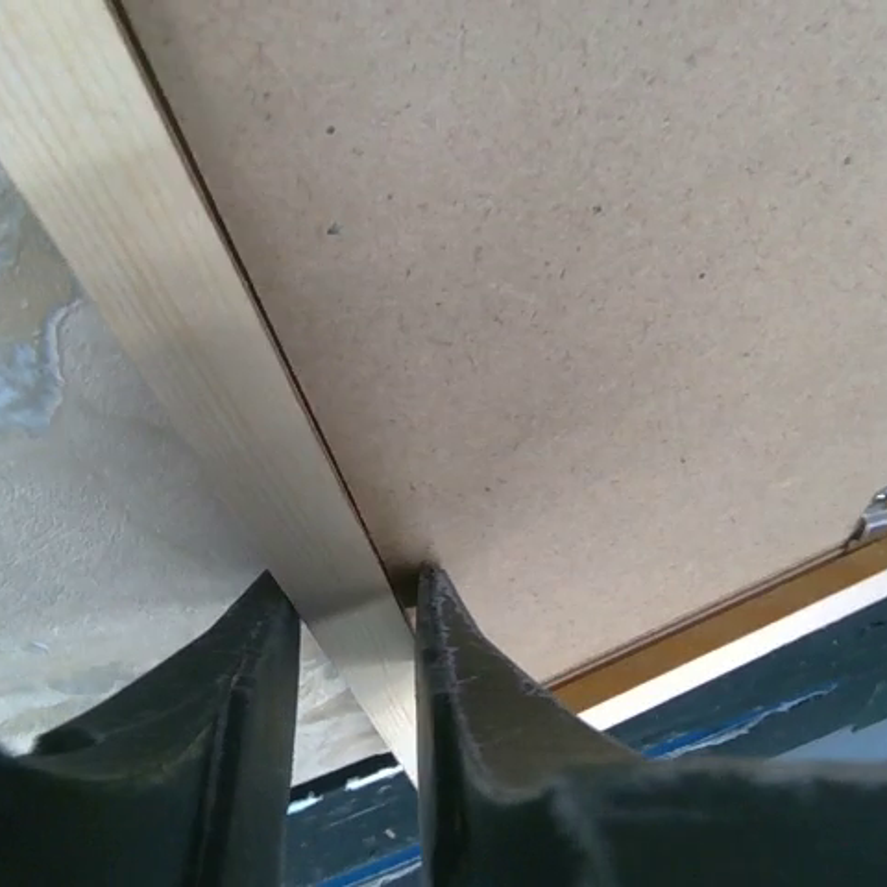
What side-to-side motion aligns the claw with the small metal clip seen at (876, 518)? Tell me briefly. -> Close to 12.4 centimeters to the right.
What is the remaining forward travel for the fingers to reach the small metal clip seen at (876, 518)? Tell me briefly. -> The small metal clip seen at (876, 518): 3.5 centimeters.
